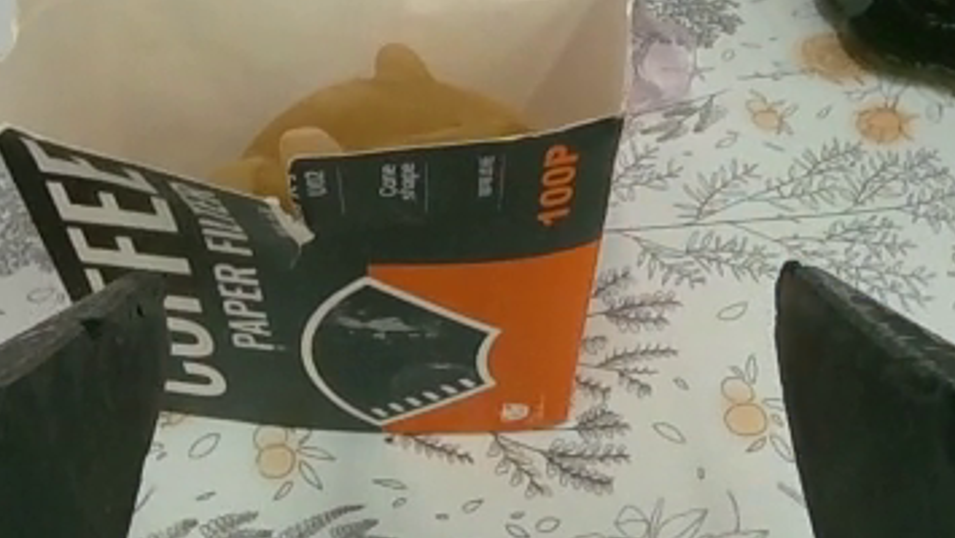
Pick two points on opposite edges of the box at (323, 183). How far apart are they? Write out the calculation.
Actual size ~ 12.6 cm
Opposite edges: (12, 170), (608, 195)
Size in the image = sqrt((608 - 12)**2 + (195 - 170)**2) = 597 px
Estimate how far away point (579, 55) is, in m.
0.251
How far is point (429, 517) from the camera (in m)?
0.291
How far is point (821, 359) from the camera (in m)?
0.131
